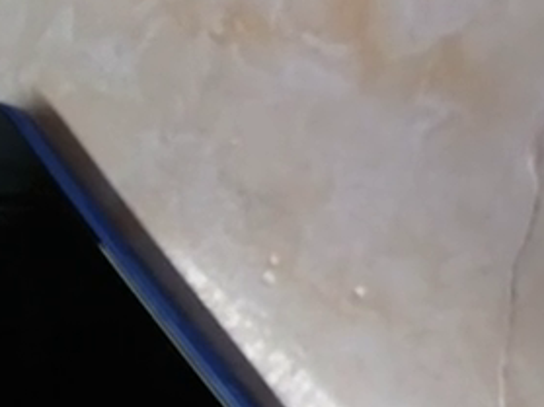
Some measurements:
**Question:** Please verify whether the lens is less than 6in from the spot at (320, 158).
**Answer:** No.

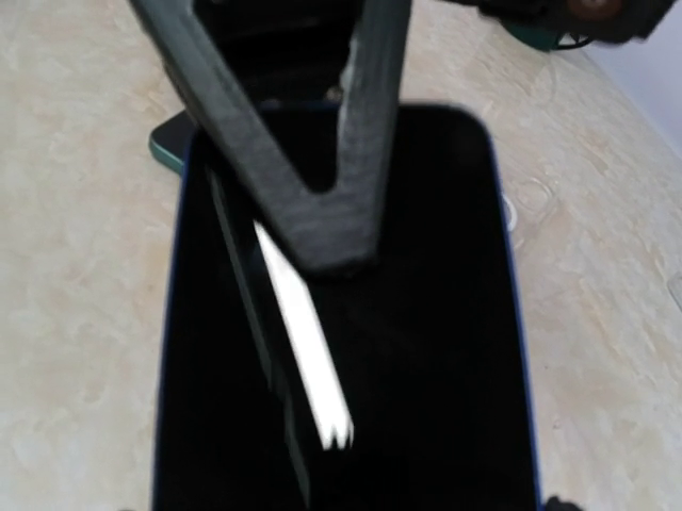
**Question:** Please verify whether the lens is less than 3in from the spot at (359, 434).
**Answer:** No.

